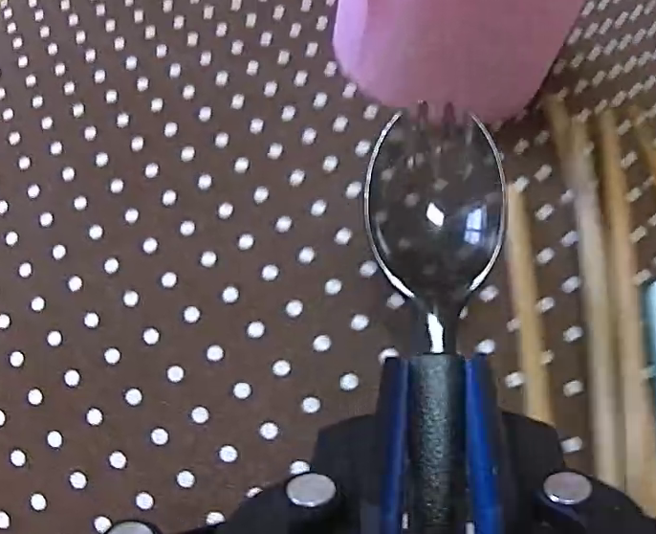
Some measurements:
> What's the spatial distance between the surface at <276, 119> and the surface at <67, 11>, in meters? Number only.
0.109
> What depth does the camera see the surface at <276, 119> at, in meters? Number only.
0.190
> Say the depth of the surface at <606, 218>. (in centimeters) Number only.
17.9
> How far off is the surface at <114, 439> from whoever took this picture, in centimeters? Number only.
13.9
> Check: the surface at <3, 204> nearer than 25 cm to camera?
yes
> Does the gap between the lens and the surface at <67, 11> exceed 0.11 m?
yes
